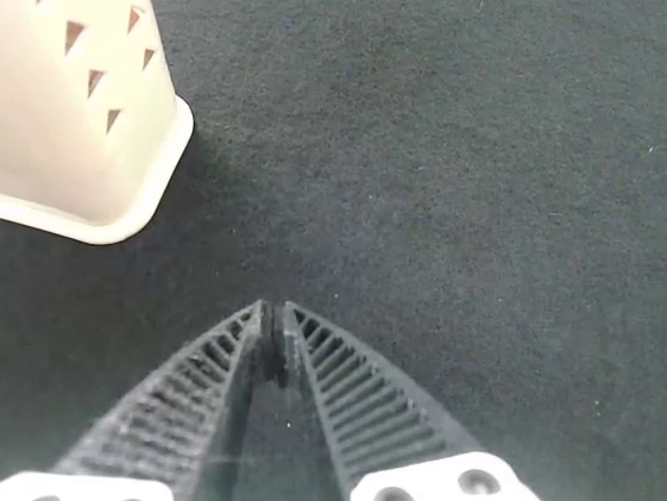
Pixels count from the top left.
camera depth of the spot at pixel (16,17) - 11.0 cm
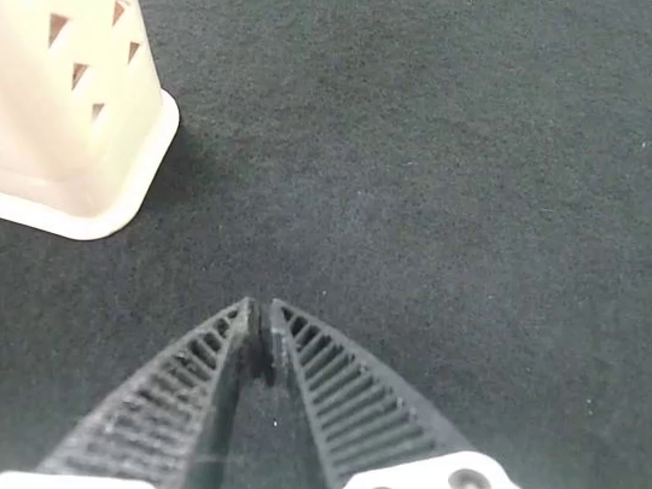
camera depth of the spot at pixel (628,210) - 19.9 cm
